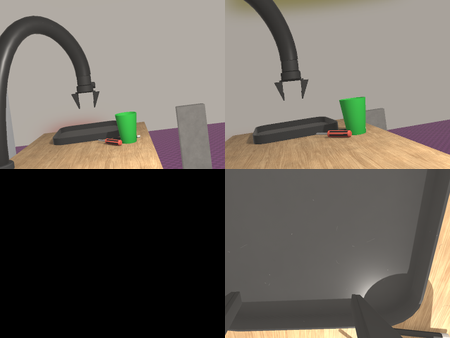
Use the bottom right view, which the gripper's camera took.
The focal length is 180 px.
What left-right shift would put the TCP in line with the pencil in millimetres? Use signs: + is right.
165
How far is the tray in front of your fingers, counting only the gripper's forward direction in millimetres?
115
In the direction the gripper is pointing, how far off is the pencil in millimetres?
106
